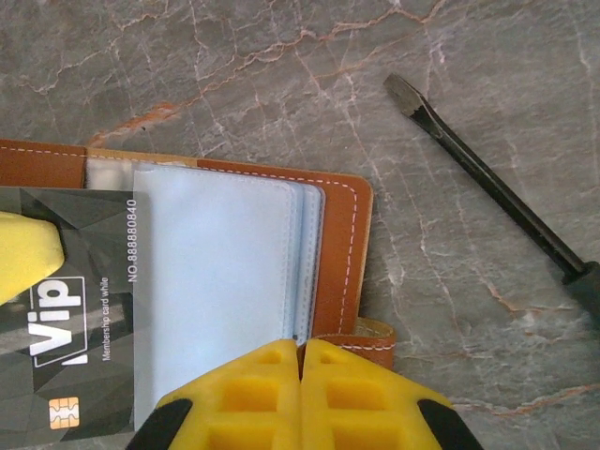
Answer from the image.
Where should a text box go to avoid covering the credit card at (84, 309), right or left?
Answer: Right.
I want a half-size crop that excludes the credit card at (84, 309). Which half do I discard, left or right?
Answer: Left.
